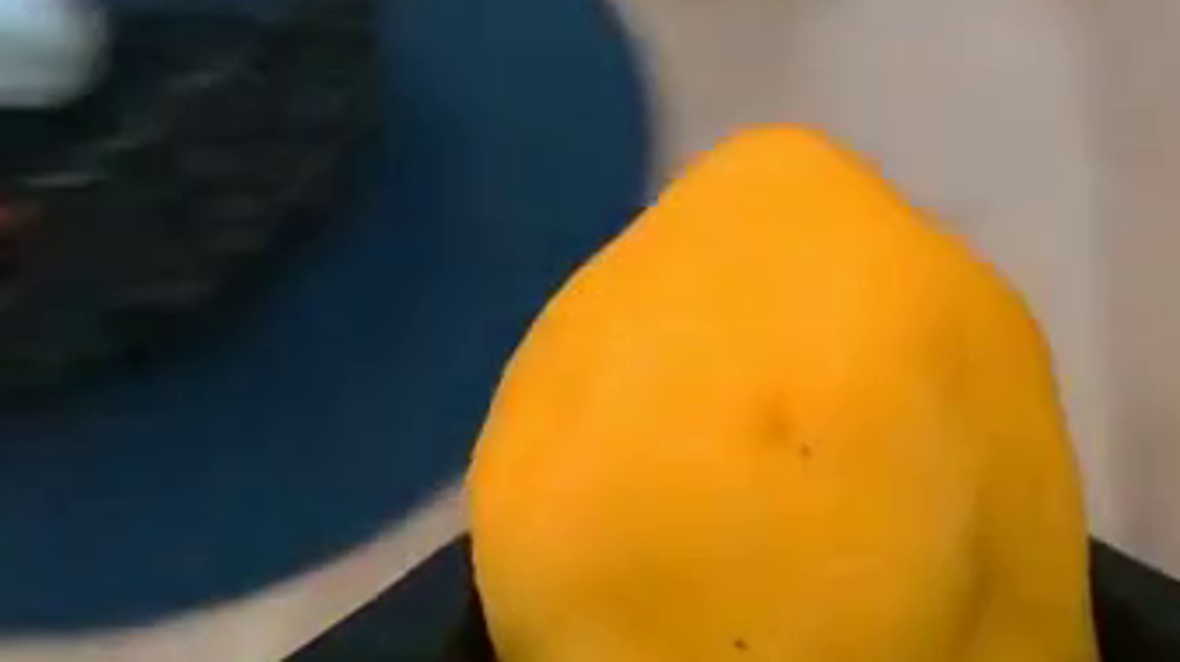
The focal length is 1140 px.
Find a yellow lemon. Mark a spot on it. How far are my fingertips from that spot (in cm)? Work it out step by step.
Where the fingertips would meet: pixel (773, 597), depth ~ 11.0 cm
Yellow lemon: pixel (786, 600), depth ~ 7.9 cm
Ahead = object depth - fingertip depth = 7.9 - 11.0 = -3.1 cm
Right of the fingertips ~ -0.2 cm
Down from the fingertips ~ -0.5 cm
Straight-line distance = sqrt(ahead**2 + right**2 + down**2) = sqrt((-3.1)**2 + (-0.2)**2 + (-0.5)**2) = 3.1 cm
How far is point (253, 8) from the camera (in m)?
0.478
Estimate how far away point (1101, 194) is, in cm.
37.5
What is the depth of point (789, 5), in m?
0.448
